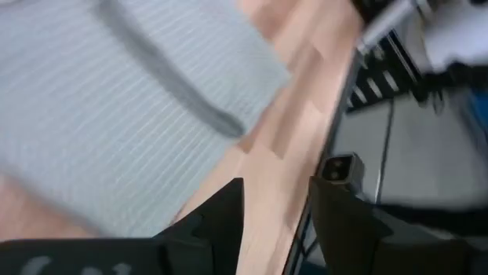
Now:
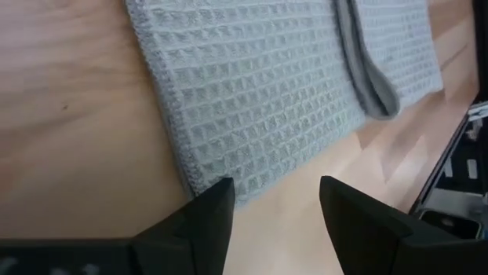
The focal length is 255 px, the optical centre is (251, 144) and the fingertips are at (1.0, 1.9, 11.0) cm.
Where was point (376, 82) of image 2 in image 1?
[225, 115]
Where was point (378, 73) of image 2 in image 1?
[220, 110]
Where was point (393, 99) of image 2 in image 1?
[240, 122]
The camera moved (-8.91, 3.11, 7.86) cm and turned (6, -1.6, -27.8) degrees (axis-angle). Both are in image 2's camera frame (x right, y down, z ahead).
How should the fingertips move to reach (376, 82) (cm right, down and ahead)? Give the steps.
Match in image 1: (225, 115)
Lens distortion: small
With the camera's turn undone = (225, 115) rotated by (-6, 1.6, 27.8) degrees = (242, 134)
Disparity in x = 242 - 376 = -134 px
Pixels from centre = 242 - 251 = -9 px
Depth = (focal length * move right - pixels from centre * move ahead) / disparity = (255 * (-8.91) - (-9) * 7.86) / (-134) = (-2272.05 - (-70.74)) / (-134) = -2201.31 / (-134) = 16.4 cm
Right of the camera = (x - centre x) * depth / focal length = (376 - 251) * 16.4 / 255 = 8.0 cm
Down from the camera = (y - centre y) * depth / focal length = (82 - 144) * 16.4 / 255 = -4.0 cm
Offset = (right, down, depth) - fingertips = (8.0, -4.0, 16.4) - (1.0, 1.9, 11.0) = (7.0, -5.9, 5.4) cm
If I closed now, would that point be between the fingertips? no
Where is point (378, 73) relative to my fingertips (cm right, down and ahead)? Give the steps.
Match in image 1: (220, 110)
Lens distortion: small
With the camera's turn undone = (220, 110) rotated by (-6, 1.6, 27.8) degrees = (240, 127)
Disparity in x = 240 - 378 = -138 px
Pixels from centre = 240 - 251 = -11 px
Depth = (focal length * move right - pixels from centre * move ahead) / disparity = (255 * (-8.91) - (-11) * 7.86) / (-138) = (-2272.05 - (-86.46)) / (-138) = -2185.59 / (-138) = 15.8 cm
Right of the camera = (x - centre x) * depth / focal length = (378 - 251) * 15.8 / 255 = 7.9 cm
Down from the camera = (y - centre y) * depth / focal length = (73 - 144) * 15.8 / 255 = -4.4 cm
Offset = (right, down, depth) - fingertips = (7.9, -4.4, 15.8) - (1.0, 1.9, 11.0) = (6.9, -6.3, 4.8) cm
If I closed now, would that point be between the fingertips? no
